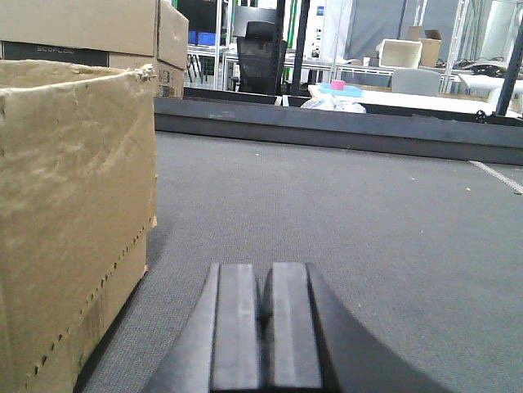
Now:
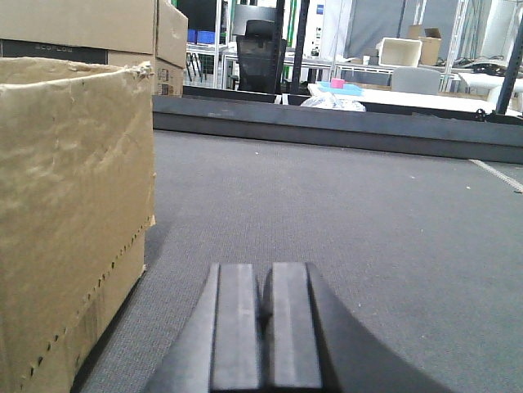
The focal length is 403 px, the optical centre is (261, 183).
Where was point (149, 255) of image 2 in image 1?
[150, 255]
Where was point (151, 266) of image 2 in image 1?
[153, 267]
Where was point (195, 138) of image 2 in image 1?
[196, 140]
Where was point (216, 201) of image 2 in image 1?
[217, 202]
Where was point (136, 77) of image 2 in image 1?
[138, 79]
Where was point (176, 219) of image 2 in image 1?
[177, 220]
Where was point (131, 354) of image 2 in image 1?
[133, 353]
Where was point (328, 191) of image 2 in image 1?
[328, 192]
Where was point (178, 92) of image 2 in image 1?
[179, 93]
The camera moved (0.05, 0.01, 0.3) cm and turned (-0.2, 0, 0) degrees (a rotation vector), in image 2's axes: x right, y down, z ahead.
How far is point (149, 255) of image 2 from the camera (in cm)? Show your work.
Same point in image 1: (150, 255)
Lens distortion: small
Without the rotation = (150, 255) rotated by (0.2, 0, 0) degrees = (150, 254)
Parallax in x = 150 - 149 = 1 px, too small to triangulate
Depth ≈ 43.5 cm
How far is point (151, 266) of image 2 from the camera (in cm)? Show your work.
Same point in image 1: (153, 267)
Lens distortion: small
Without the rotation = (153, 267) rotated by (0.2, 0, 0) degrees = (153, 266)
Parallax in x = 153 - 151 = 2 px, too small to triangulate
Depth ≈ 41.3 cm
